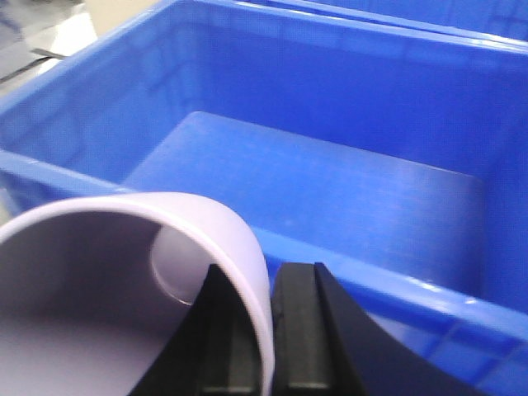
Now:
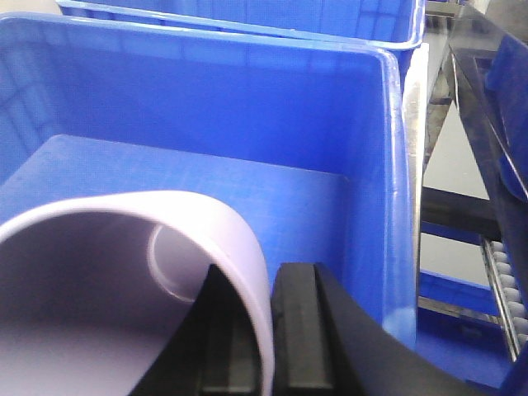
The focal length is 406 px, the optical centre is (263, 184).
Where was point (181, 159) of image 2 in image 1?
[311, 145]
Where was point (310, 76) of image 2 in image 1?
[469, 74]
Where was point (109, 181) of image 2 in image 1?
[246, 158]
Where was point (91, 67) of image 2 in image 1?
[246, 50]
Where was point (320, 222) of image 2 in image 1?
[455, 220]
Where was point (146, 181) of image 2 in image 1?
[280, 161]
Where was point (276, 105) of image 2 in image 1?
[424, 100]
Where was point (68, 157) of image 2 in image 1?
[207, 132]
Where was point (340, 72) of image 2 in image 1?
[502, 72]
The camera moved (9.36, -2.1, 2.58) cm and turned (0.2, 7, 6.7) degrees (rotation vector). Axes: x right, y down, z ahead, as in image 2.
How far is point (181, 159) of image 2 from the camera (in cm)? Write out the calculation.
Same point in image 1: (311, 145)
Lens distortion: small
With the camera's turn undone = (311, 145) rotated by (-0.2, -7, -6.7) degrees = (257, 144)
Disparity in x = 257 - 181 = 76 px
Pixels from centre = 257 - 263 = -6 px
Depth = (focal length * move right - pixels from centre * move ahead) / disparity = (406 * 9.36 - (-6) * 2.58) / 76 = (3800.16 - (-15.48)) / 76 = 3815.64 / 76 = 50.2 cm
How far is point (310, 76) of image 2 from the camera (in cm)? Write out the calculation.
Same point in image 1: (469, 74)
Lens distortion: small
With the camera's turn undone = (469, 74) rotated by (-0.2, -7, -6.7) degrees = (397, 62)
Disparity in x = 397 - 310 = 87 px
Pixels from centre = 397 - 263 = 134 px
Depth = (focal length * move right - pixels from centre * move ahead) / disparity = (406 * 9.36 - 134 * 2.58) / 87 = (3800.16 - 345.72) / 87 = 3454.44 / 87 = 39.7 cm
